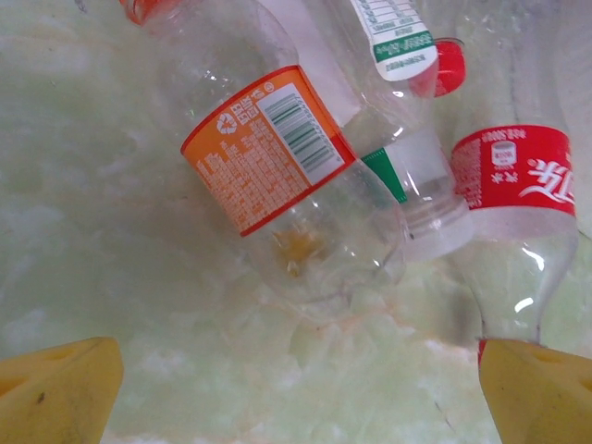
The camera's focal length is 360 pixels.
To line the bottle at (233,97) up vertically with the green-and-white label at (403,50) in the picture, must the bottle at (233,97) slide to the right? yes
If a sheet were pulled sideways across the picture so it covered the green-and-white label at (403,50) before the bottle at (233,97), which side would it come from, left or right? right
